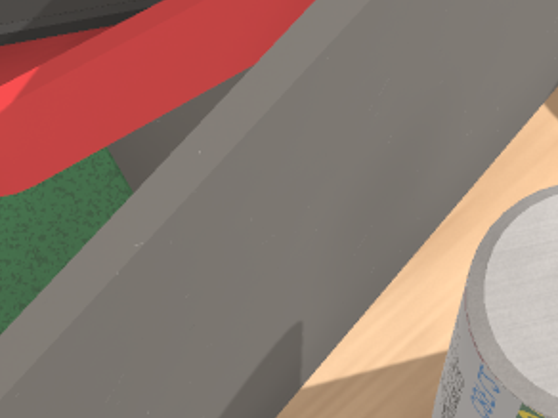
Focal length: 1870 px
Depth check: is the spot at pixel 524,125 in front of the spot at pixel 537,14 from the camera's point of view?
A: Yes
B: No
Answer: B: No
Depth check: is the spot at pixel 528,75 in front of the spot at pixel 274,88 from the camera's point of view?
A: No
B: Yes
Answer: A: No
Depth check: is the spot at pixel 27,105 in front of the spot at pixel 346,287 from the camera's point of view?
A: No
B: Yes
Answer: B: Yes
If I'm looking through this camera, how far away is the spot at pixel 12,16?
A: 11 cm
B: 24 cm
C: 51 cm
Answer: C: 51 cm
